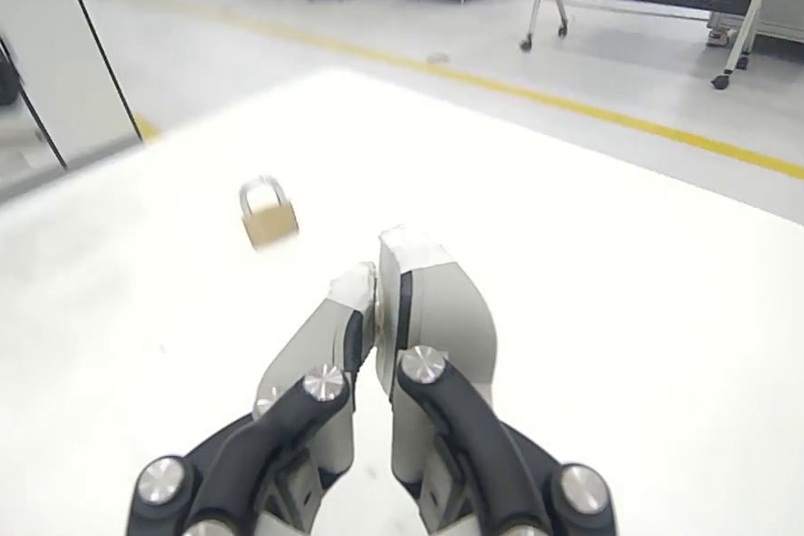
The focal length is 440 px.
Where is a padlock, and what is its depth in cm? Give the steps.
Pixel: (268, 225)
Edge pixels: (243, 219), (287, 200)
Apparent size = √((287 − 243)² + (219 − 200)²) = 48 px
Physical size ≈ 4.1 cm
Distance from the camera = focal length × physical size / apparent size = 440 × 4.1 / 48 = 37.6 cm
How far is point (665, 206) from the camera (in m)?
0.35
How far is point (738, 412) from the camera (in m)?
0.23
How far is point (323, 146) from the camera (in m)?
0.49
